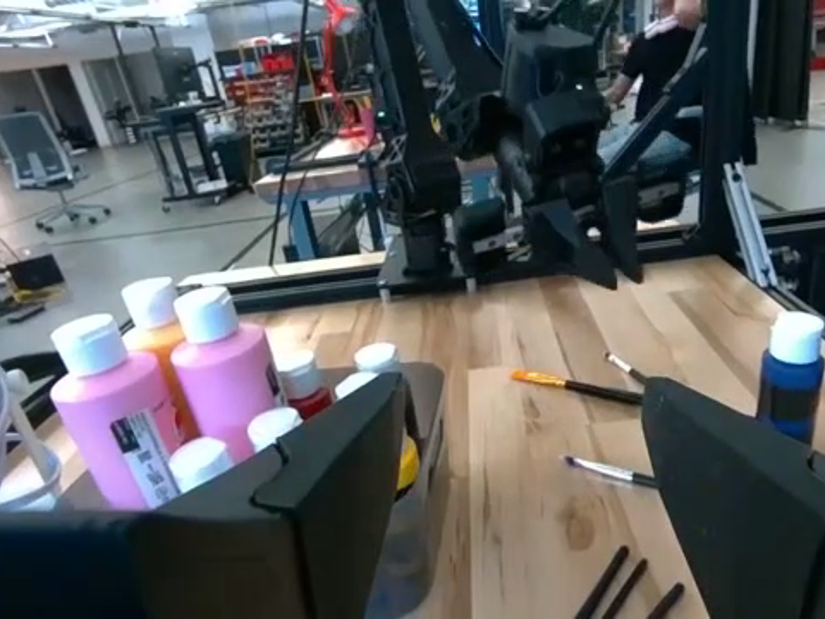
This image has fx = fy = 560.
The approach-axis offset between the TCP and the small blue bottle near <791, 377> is 0.191 metres.
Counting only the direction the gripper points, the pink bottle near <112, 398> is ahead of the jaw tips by 0.140 metres.
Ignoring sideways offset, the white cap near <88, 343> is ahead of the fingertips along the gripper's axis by 0.148 metres.
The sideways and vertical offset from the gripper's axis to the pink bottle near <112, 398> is 0.187 metres to the left and 0.074 metres down.
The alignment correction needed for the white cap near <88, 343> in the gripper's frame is 0.198 metres to the left and 0.048 metres down.
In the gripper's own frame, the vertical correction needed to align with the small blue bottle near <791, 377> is 0.087 metres down.
